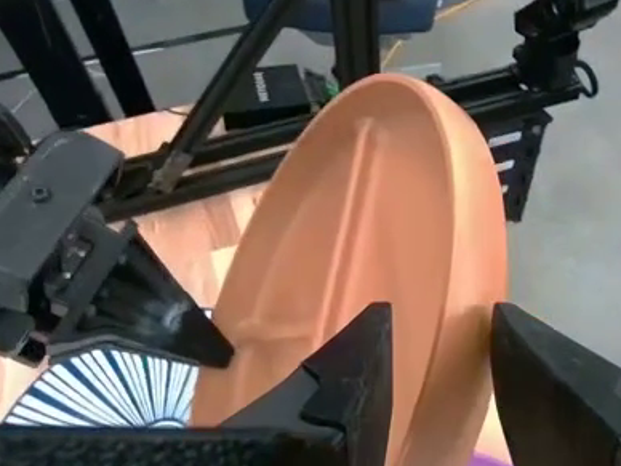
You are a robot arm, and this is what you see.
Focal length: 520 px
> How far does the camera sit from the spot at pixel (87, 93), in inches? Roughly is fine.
34
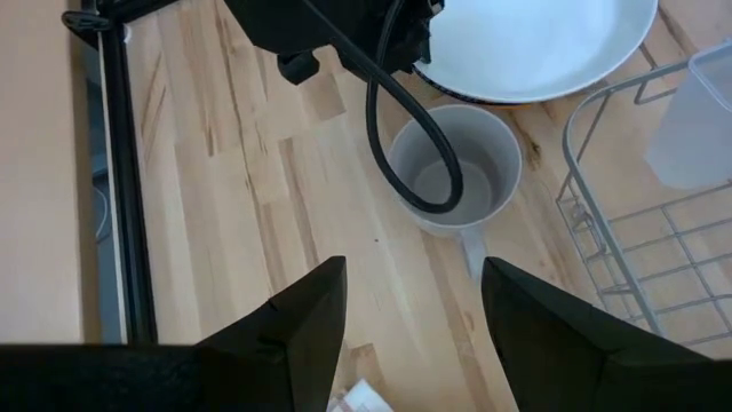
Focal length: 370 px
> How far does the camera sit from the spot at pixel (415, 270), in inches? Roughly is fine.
15
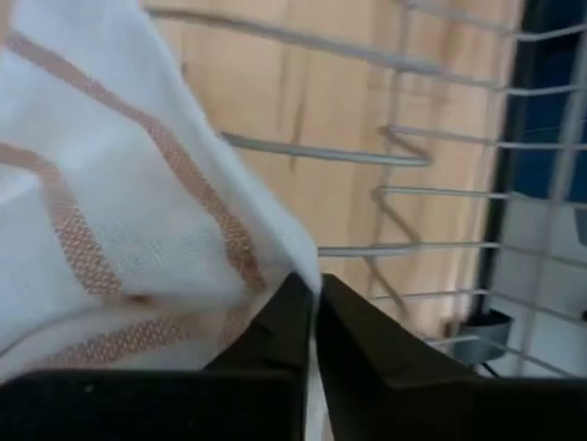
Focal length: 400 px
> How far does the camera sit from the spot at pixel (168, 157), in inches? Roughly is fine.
5
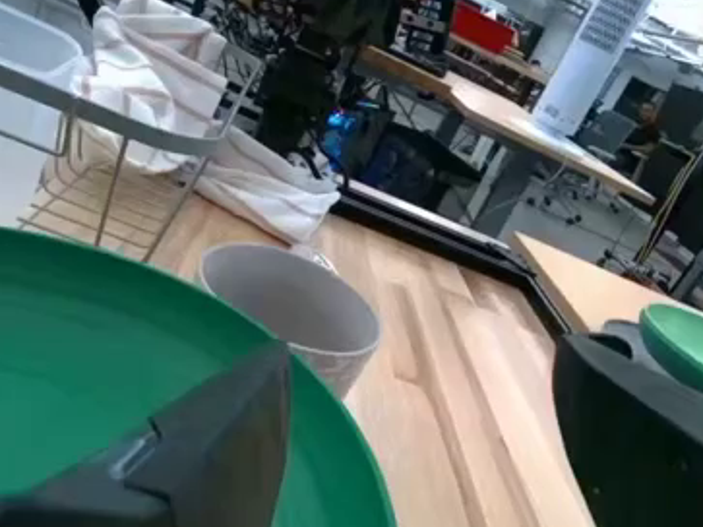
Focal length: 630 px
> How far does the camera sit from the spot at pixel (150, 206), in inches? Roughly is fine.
22
